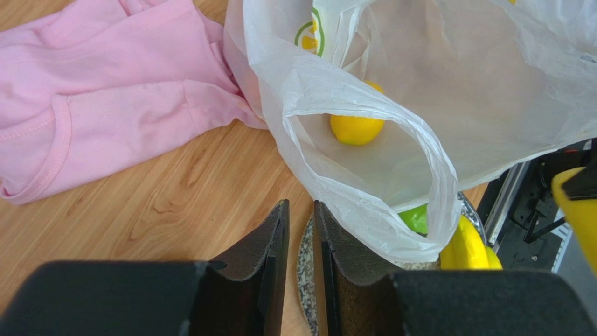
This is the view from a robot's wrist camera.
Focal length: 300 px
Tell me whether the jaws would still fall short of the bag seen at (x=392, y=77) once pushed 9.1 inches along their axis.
yes
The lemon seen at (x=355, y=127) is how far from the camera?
about 14.0 inches
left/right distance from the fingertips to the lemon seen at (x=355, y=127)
2.4 inches to the right
